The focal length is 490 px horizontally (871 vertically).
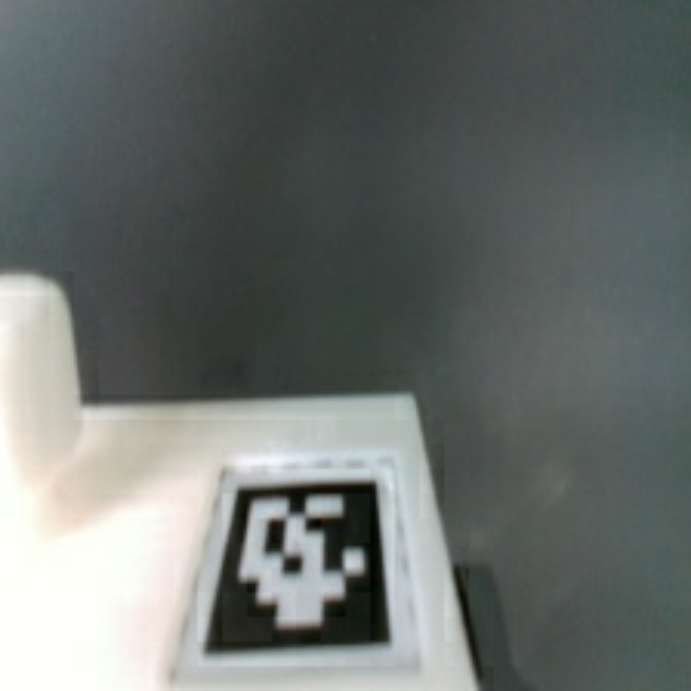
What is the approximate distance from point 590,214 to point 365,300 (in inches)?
2.62

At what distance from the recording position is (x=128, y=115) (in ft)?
0.43

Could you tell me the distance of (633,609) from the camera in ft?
0.57

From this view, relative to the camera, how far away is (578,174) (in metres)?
0.14

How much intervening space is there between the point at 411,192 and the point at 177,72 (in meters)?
0.07

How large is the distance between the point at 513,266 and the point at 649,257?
0.04 meters

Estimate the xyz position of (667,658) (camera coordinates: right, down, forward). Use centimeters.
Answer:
(11.8, 6.6, 18.0)

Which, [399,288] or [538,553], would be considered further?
[538,553]

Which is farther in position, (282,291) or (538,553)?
(538,553)

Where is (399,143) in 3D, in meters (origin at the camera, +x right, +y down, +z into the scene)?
(0.014, -0.031, 0.135)

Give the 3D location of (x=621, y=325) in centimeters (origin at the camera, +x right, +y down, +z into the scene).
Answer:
(8.3, -0.3, 15.0)

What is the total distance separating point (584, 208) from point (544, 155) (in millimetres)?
16

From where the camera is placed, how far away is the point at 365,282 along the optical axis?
0.470 feet

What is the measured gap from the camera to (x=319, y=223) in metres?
0.14

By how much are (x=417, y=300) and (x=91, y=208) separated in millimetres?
93

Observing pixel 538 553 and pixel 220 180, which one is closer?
pixel 220 180

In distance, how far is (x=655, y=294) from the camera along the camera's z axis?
0.15m

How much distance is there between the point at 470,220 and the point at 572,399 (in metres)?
0.05

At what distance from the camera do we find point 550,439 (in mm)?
157

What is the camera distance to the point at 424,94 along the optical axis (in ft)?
0.43

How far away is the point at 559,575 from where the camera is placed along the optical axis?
16.9 cm
